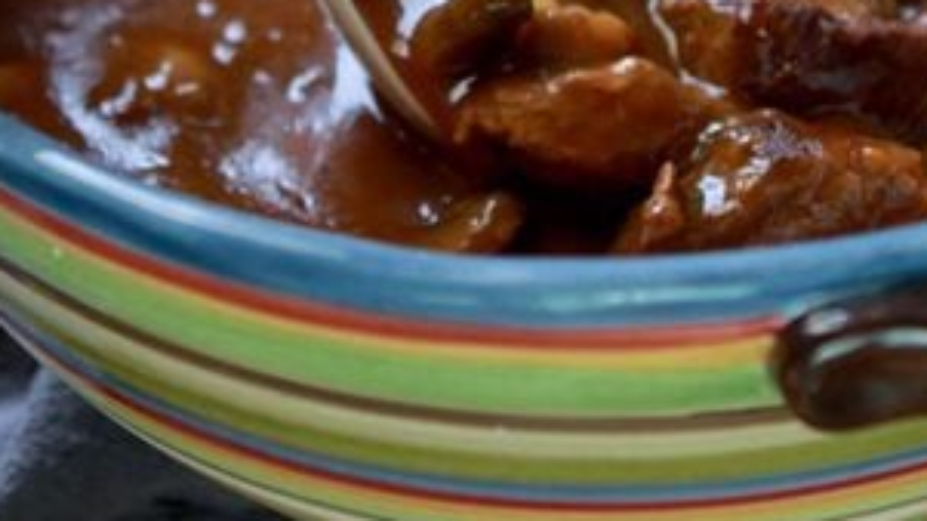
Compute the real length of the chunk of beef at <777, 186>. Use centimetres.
5.1 centimetres
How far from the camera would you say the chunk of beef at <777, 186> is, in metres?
0.644 metres
